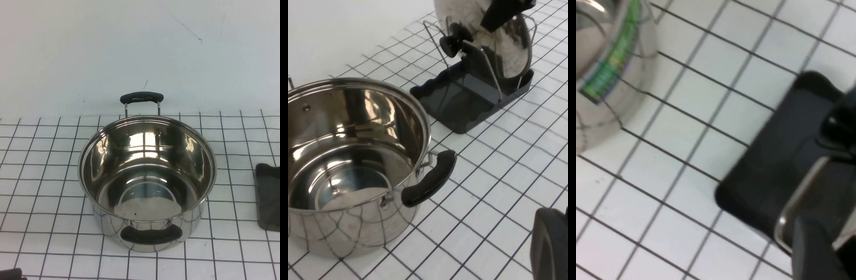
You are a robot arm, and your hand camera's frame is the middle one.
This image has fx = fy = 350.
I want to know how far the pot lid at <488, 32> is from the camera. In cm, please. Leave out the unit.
52.3
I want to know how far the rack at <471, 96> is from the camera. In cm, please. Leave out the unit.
70.4
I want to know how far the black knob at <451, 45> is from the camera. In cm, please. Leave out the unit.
56.0
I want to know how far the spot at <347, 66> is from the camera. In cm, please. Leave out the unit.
78.1
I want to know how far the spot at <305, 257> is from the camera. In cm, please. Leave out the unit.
46.4
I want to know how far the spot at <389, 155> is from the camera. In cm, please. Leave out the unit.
55.5
